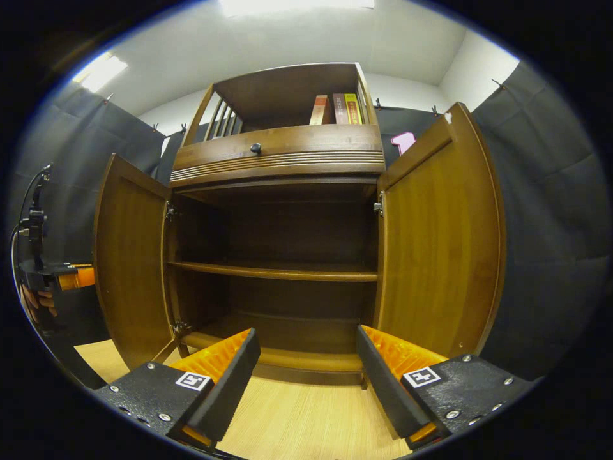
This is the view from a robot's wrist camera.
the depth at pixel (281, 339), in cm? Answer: ~58.2 centimetres
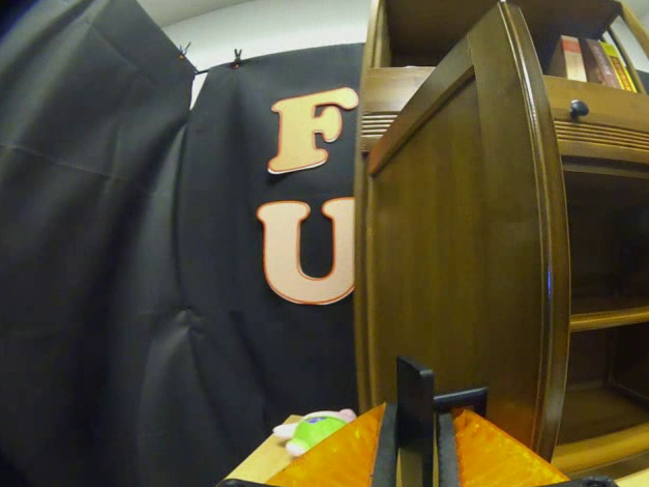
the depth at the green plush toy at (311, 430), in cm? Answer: ~55.3 centimetres
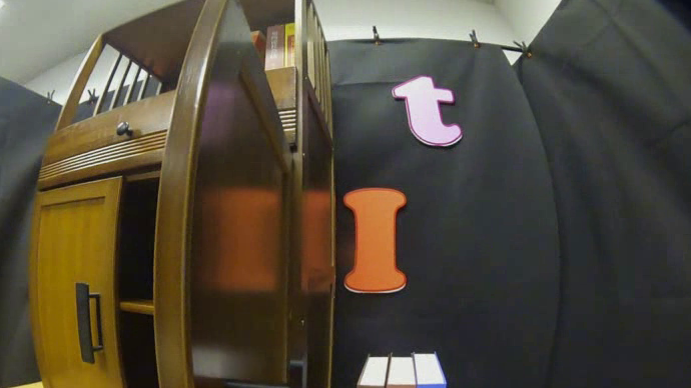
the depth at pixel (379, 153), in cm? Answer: ~93.7 centimetres
